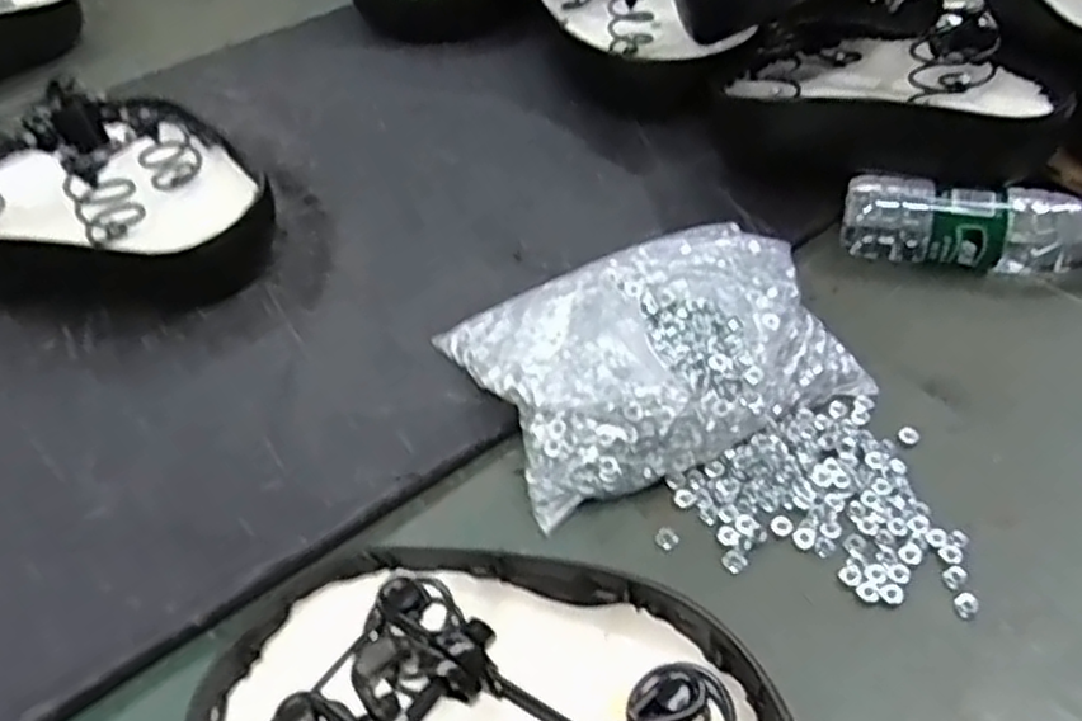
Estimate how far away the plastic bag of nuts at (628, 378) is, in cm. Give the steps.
Edge pixels: (529, 501), (857, 361)
Actual span ≈ 24.6 cm
Span in the image = sqrt((857 - 529)^2 + (501 - 361)^2) = 357 px
Focal length ≈ 880 px
Depth = focal length * actual span / span in the image = 880 * 24.6 / 357 = 60.6 cm
